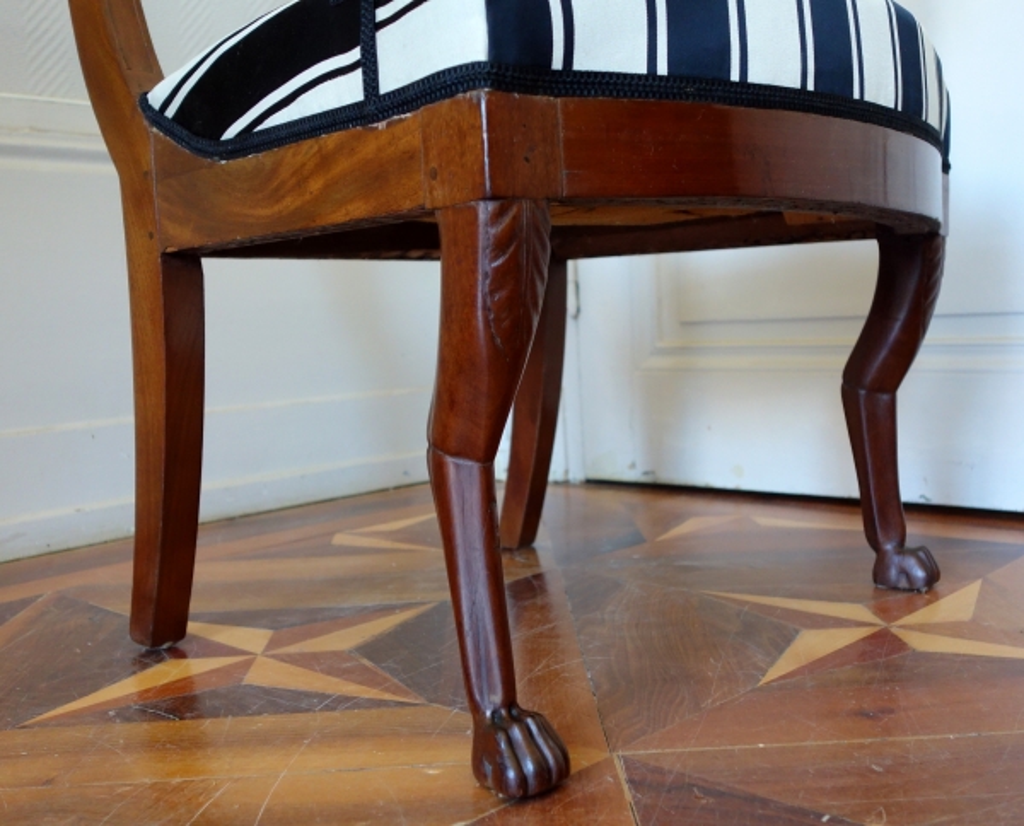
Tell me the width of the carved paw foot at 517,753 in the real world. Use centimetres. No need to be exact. 5 cm.
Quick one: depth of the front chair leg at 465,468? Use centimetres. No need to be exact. 92 cm.
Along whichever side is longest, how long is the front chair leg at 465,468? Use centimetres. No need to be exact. 34 cm.
